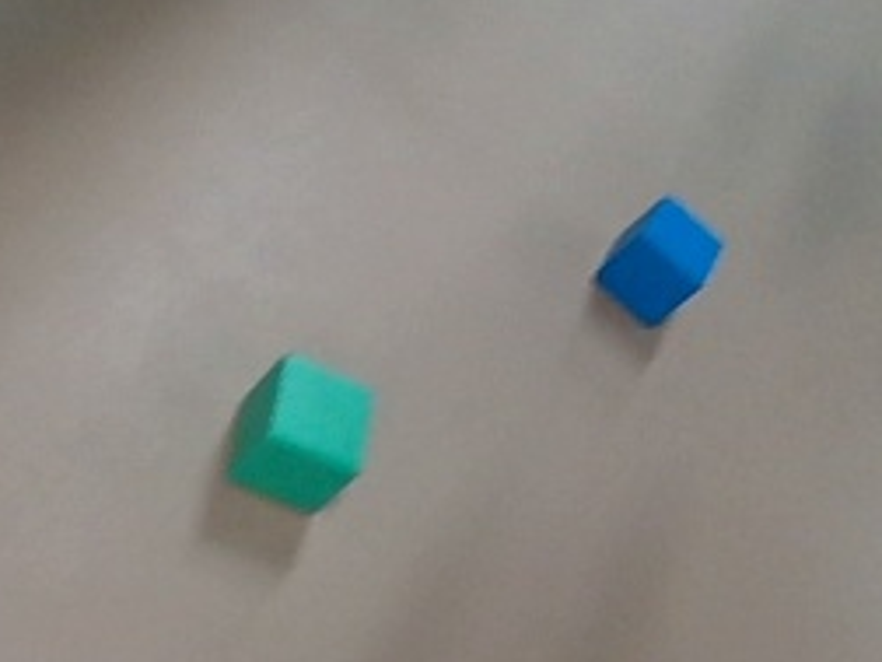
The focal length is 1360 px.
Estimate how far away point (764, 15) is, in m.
1.110
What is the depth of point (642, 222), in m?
0.829
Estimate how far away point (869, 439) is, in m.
0.927
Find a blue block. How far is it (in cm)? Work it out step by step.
Position in the image: (663, 260)
Endpoints: (621, 302), (701, 222)
Apparent size = sqrt((701 - 621)^2 + (302 - 222)^2) = 113 px
Actual size: about 6.7 cm
Depth = focal length * actual size / apparent size = 1360 * 6.7 / 113 = 80.6 cm
